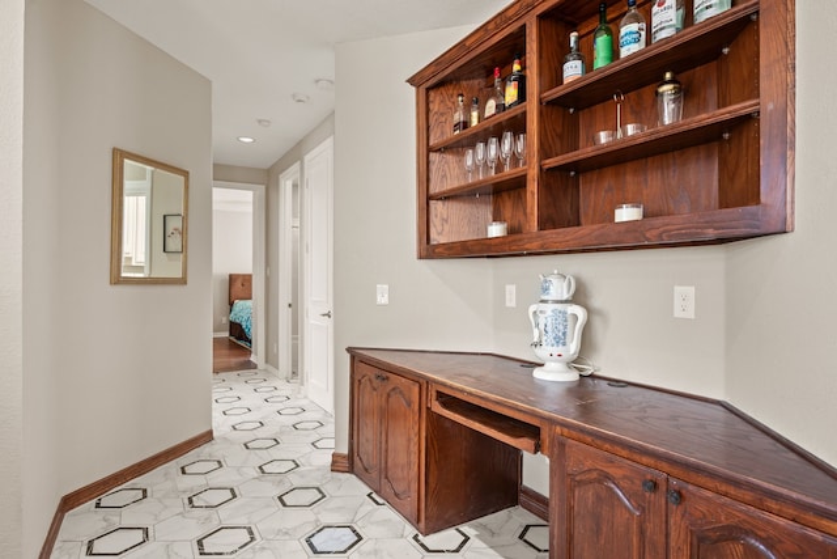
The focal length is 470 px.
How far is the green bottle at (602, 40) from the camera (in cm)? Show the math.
Edges: (604, 2), (603, 67)
Actual span ≈ 23.6 cm
Span in the image = sqrt((604 - 603)^2 + (67 - 2)^2) = 65 px
Depth = focal length * actual span / span in the image = 470 * 23.6 / 65 = 170.6 cm
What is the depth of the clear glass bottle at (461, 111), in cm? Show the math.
Edges: (460, 93), (460, 132)
Actual span ≈ 20.1 cm
Span in the image = 132 - 93 = 39 px
Depth = focal length * actual span / span in the image = 470 * 20.1 / 39 = 242.2 cm
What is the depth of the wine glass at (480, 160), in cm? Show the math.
Edges: (480, 142), (480, 178)
Actual span ≈ 17.8 cm
Span in the image = 178 - 142 = 36 px
Depth = focal length * actual span / span in the image = 470 * 17.8 / 36 = 232.4 cm
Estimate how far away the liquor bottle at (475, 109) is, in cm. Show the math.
Edges: (474, 96), (474, 125)
Actual span ≈ 14.6 cm
Span in the image = 125 - 96 = 29 px
Depth = focal length * actual span / span in the image = 470 * 14.6 / 29 = 236.6 cm
